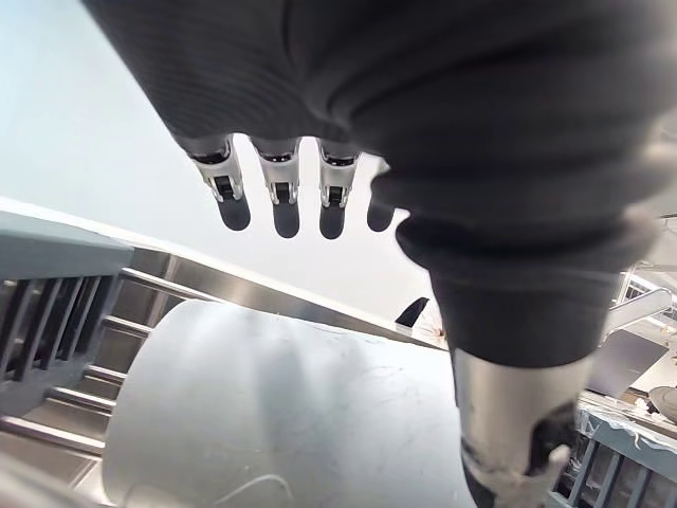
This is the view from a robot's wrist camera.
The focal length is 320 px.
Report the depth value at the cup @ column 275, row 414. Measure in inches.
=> 4.3 in
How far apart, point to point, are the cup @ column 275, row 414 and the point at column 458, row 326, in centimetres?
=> 7.6 cm
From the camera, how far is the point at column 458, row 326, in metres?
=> 0.065 m
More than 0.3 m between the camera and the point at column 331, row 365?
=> no
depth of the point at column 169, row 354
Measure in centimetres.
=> 11.8 cm
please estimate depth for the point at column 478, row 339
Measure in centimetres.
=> 6.2 cm
